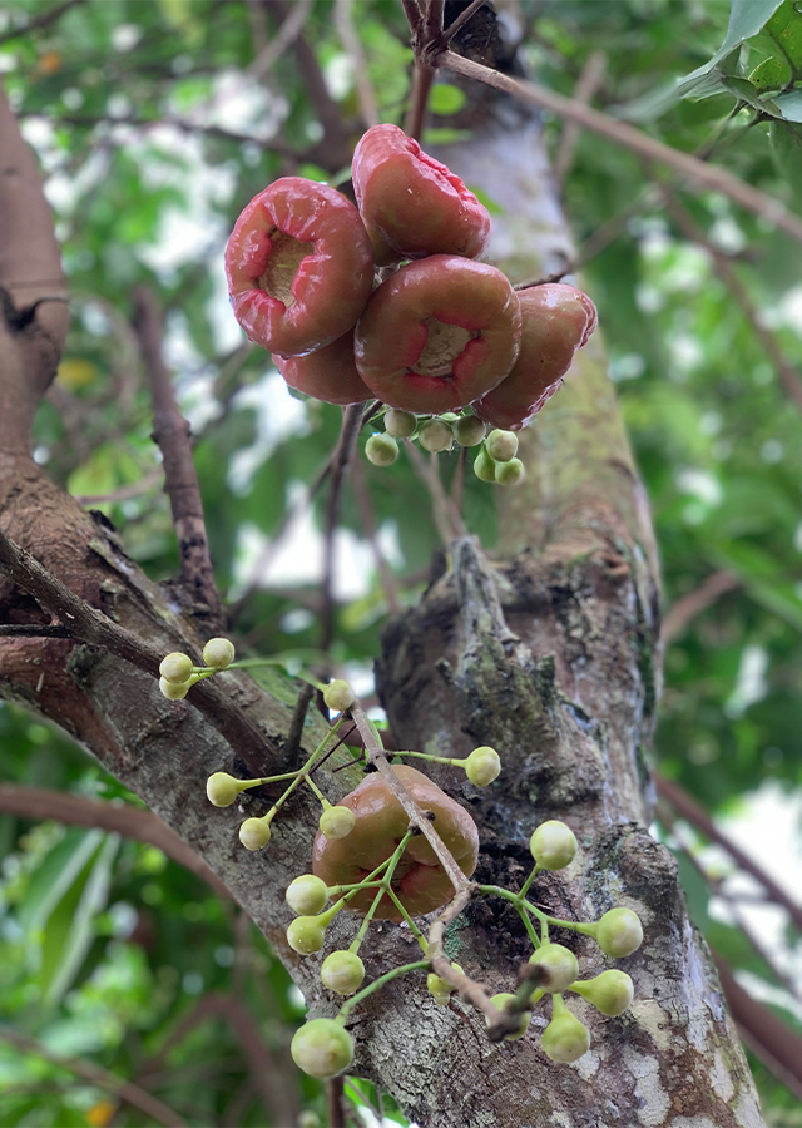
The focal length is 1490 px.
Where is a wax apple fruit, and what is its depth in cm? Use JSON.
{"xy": [298, 266], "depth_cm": 43.0}
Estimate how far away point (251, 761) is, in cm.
46.5
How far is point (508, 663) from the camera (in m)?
0.52
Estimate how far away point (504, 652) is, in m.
0.53
